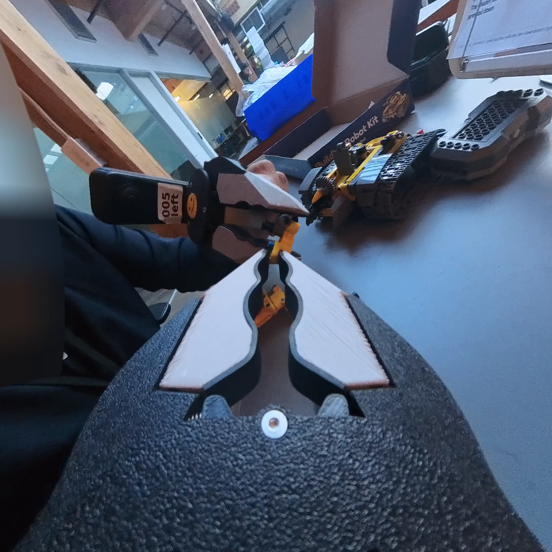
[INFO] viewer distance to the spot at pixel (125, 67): 363cm
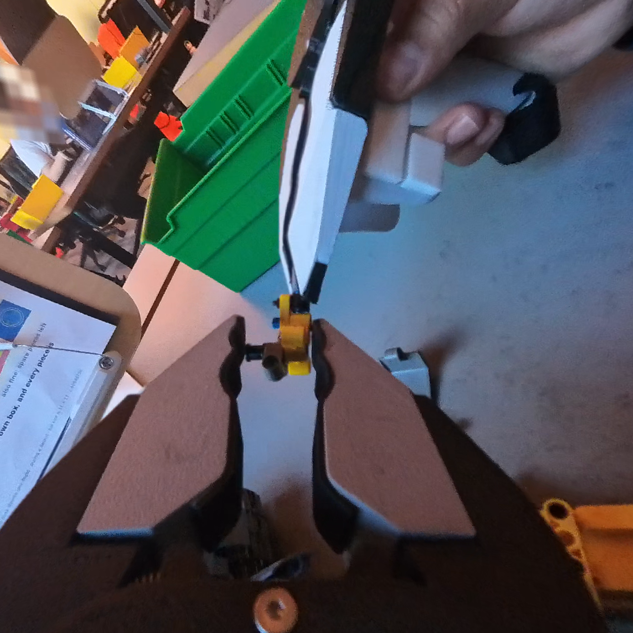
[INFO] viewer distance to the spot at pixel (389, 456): 8cm
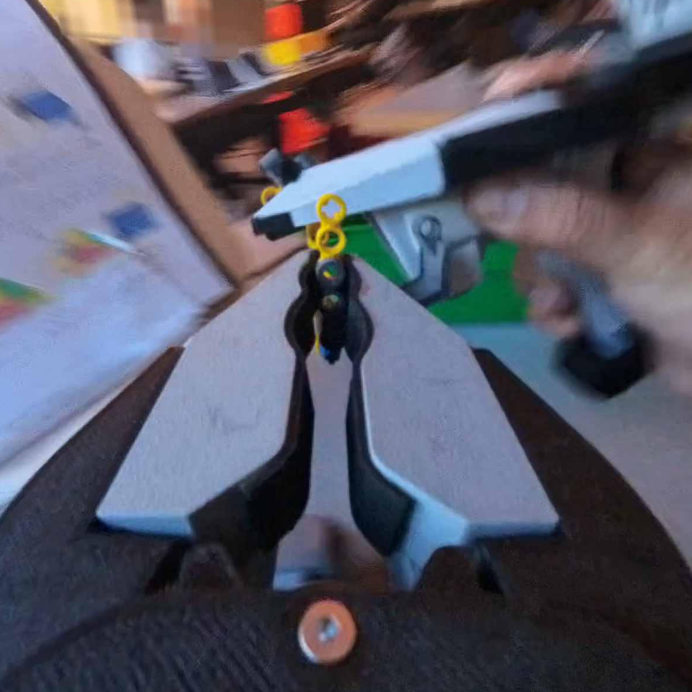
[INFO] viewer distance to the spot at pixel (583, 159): 16cm
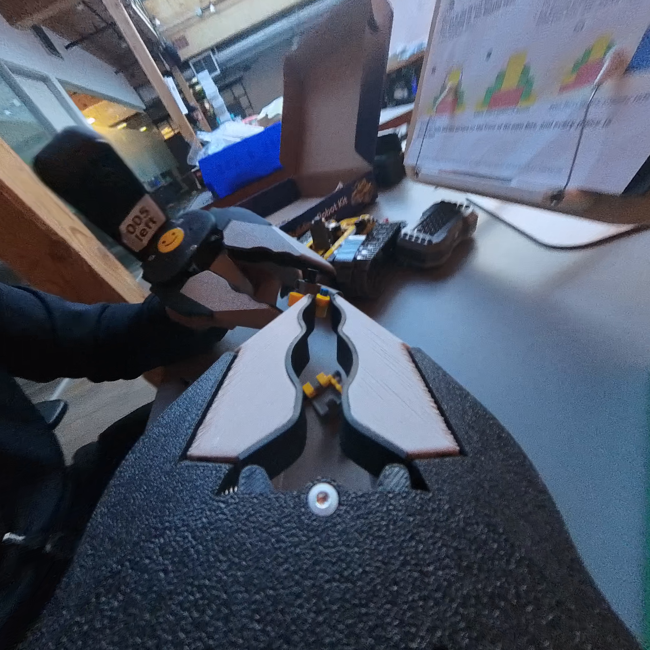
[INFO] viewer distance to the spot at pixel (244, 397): 8cm
